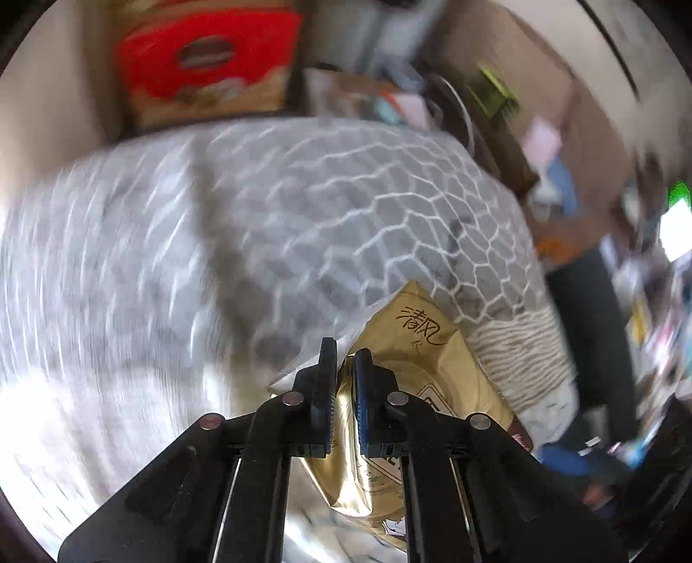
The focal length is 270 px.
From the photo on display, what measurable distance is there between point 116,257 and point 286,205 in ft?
0.461

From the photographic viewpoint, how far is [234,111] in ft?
1.475

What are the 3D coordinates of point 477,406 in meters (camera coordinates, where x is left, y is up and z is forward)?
(-0.070, -0.068, 0.116)

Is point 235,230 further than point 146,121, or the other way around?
point 146,121

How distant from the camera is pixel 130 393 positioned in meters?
0.116

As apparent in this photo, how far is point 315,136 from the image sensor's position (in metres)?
0.235

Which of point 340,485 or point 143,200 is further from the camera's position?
point 143,200

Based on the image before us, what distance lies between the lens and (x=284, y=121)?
233 millimetres

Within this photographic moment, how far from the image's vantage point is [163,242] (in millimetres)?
157

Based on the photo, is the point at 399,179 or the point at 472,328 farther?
the point at 399,179

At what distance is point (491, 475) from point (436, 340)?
0.080 metres

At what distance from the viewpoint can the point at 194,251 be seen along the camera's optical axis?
0.521 ft

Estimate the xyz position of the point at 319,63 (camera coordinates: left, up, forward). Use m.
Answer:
(0.085, 0.742, 0.707)

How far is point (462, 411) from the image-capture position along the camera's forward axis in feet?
0.370

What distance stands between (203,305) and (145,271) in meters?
0.054

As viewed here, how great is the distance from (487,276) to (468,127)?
45.9cm

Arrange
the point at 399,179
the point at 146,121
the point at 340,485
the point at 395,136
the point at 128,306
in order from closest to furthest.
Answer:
the point at 340,485 < the point at 128,306 < the point at 399,179 < the point at 395,136 < the point at 146,121

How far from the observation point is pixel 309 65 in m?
0.688

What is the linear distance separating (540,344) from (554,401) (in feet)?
0.220

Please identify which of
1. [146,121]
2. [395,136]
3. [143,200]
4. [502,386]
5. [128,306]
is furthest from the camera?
[146,121]

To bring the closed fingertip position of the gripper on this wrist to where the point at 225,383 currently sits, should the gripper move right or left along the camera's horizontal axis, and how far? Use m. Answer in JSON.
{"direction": "left", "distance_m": 0.069}

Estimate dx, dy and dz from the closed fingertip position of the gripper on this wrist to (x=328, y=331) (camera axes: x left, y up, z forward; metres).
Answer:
(0.010, 0.000, 0.036)

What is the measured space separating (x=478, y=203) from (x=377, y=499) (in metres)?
0.291

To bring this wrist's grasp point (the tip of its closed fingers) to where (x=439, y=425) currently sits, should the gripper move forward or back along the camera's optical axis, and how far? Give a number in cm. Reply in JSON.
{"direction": "back", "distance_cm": 6.7}

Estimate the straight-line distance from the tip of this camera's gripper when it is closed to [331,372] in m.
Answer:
0.039

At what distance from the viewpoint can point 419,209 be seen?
0.766 feet

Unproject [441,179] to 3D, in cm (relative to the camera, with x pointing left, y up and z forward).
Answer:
(-10.5, 10.5, 26.2)
